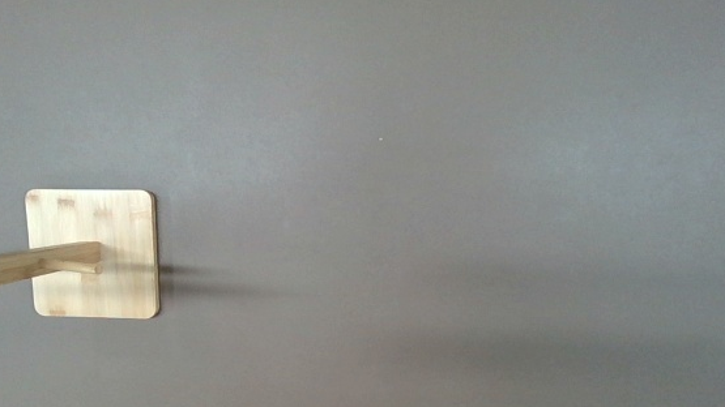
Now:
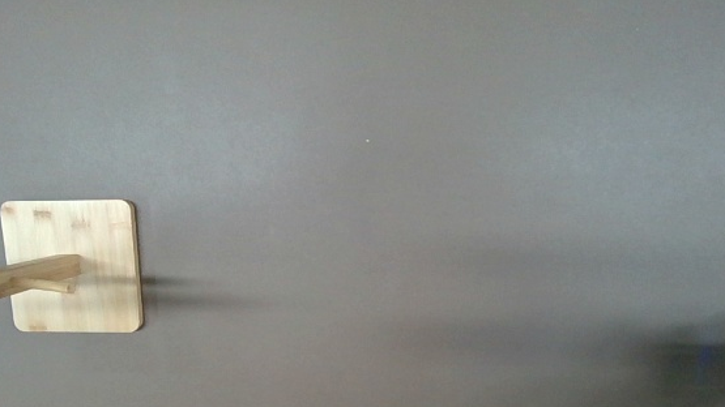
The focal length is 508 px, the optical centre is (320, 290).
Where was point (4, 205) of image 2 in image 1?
[29, 193]
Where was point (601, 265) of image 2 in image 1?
[602, 263]
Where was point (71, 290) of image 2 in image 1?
[97, 272]
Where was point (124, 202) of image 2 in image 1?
[145, 193]
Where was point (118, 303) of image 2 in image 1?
[136, 290]
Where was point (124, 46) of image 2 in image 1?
[150, 43]
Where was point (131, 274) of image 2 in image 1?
[149, 262]
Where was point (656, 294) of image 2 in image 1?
[655, 292]
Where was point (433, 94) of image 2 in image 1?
[444, 96]
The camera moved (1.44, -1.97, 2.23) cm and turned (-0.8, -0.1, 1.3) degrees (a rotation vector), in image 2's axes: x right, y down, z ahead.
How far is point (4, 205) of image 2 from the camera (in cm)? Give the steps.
Match in image 1: (29, 193)
Lens distortion: small
Without the rotation = (29, 193) rotated by (0.8, 0.1, -1.3) degrees = (27, 192)
Disparity in x = 27 - 4 = 23 px
Pixels from centre = 27 - 320 = -293 px
Depth = (focal length × move right - pixels from centre × move ahead) / disparity = (508 × 1.44 - (-293) × 2.23) / 23 = (731.52 - (-653.39)) / 23 = 1384.91 / 23 = 60.2 cm
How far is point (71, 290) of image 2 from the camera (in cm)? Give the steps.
Match in image 1: (97, 272)
Lens distortion: small
Without the rotation = (97, 272) rotated by (0.8, 0.1, -1.3) degrees = (98, 270)
Disparity in x = 98 - 71 = 27 px
Pixels from centre = 98 - 320 = -222 px
Depth = (focal length × move right - pixels from centre × move ahead) / disparity = (508 × 1.44 - (-222) × 2.23) / 27 = (731.52 - (-495.06)) / 27 = 1226.58 / 27 = 45.4 cm
